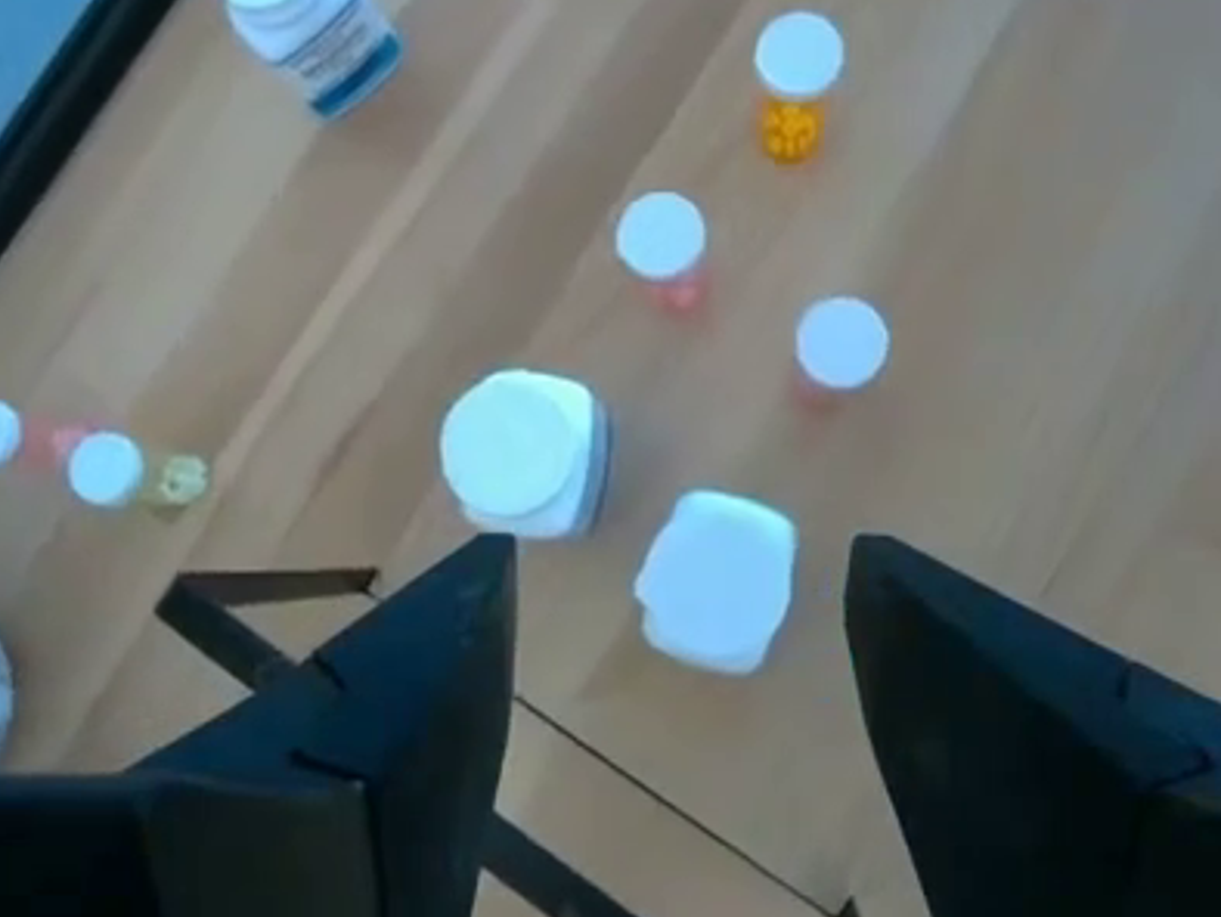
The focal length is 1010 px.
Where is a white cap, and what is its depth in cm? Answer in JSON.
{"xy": [801, 44], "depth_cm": 31.1}
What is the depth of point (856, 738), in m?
0.337
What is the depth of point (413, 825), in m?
0.074
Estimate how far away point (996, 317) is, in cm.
35.1
